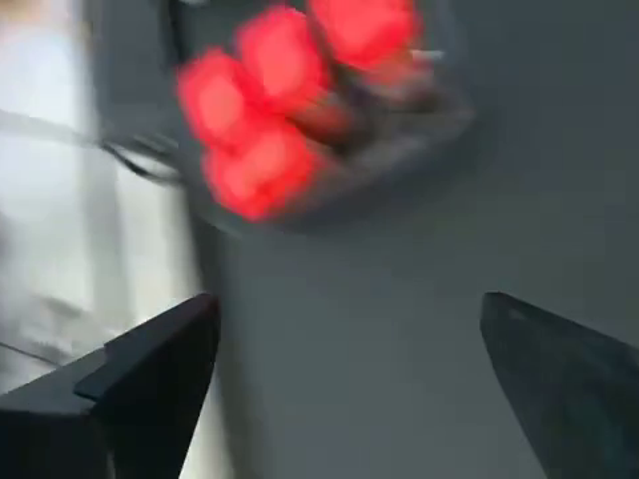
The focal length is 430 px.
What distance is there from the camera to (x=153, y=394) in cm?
7.3

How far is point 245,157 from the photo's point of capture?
0.974ft

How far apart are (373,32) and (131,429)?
0.257 metres

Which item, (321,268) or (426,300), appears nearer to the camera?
(426,300)

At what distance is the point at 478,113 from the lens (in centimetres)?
31.7

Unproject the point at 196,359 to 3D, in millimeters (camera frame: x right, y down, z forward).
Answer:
(-26, 26, 91)

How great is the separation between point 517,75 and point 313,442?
1.055 ft

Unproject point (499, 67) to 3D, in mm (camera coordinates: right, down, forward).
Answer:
(130, -124, 313)

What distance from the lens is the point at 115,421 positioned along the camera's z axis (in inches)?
2.44

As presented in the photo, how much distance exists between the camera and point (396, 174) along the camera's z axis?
13.39 inches

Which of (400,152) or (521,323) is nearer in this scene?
(521,323)

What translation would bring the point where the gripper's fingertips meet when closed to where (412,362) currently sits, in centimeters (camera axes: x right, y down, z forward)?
(6.2, 7.2, 21.4)

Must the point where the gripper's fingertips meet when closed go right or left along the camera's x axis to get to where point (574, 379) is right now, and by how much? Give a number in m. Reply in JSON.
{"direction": "right", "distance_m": 0.036}

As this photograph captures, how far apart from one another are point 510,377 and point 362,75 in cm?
23.1

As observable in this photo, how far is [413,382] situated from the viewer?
0.322m

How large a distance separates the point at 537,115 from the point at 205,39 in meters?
0.320

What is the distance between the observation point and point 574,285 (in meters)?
0.283

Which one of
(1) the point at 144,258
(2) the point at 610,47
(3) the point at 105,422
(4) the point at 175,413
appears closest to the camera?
(3) the point at 105,422

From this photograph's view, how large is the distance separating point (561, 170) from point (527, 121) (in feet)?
0.136

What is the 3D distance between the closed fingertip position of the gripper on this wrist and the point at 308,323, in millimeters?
259

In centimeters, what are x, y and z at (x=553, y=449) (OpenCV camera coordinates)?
(4.4, 3.9, 8.1)

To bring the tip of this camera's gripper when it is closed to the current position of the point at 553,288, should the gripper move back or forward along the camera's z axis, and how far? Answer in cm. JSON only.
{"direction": "forward", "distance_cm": 17.8}

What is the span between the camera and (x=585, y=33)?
29.1cm

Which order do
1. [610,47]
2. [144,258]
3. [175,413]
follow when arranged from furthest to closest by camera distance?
[144,258]
[610,47]
[175,413]

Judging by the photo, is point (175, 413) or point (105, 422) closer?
point (105, 422)

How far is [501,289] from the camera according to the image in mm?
302

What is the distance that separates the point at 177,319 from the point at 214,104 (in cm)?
25.4
